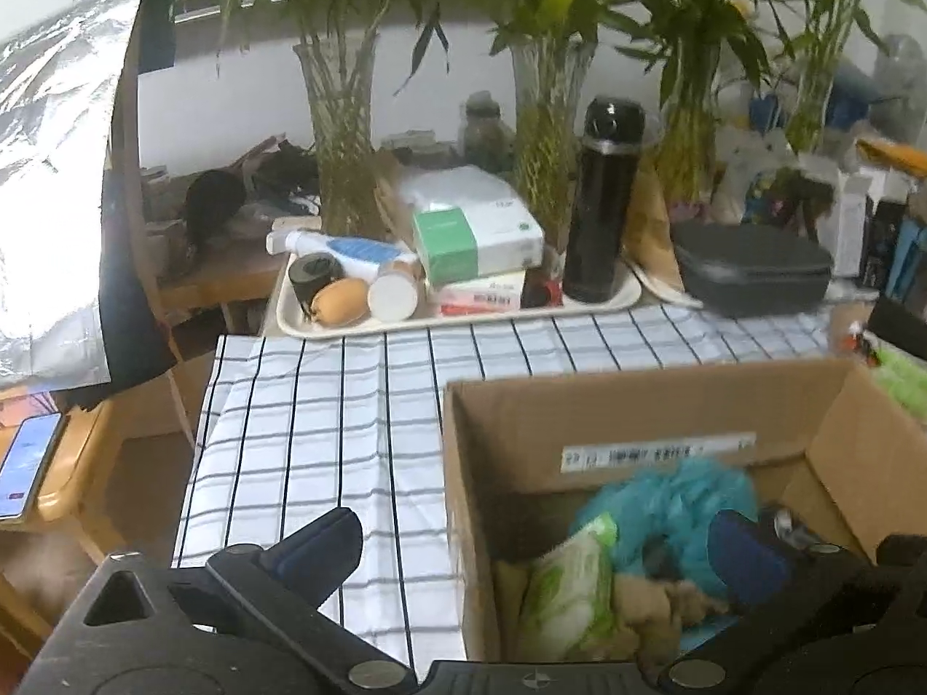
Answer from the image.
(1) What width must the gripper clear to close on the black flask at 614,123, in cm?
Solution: 5.9 centimeters
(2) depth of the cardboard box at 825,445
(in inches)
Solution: 13.3 inches
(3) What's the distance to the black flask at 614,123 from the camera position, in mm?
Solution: 504 millimeters
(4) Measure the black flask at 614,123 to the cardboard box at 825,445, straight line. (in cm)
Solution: 37.4 centimeters
